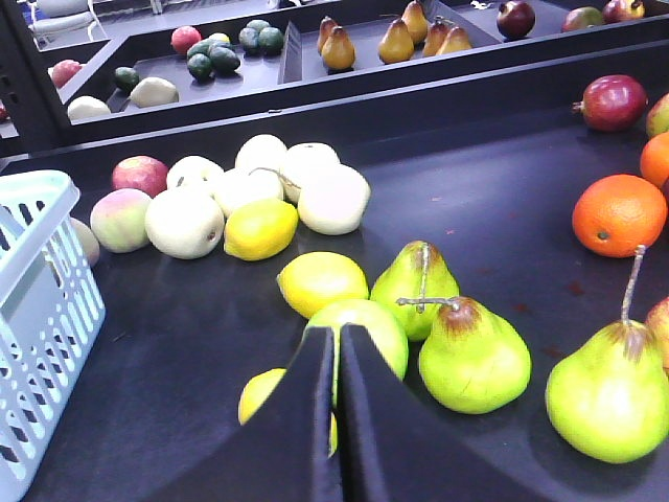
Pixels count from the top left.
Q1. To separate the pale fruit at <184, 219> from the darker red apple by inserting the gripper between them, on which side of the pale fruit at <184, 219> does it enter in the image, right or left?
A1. right

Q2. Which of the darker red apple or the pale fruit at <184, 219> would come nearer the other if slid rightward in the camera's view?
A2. the pale fruit

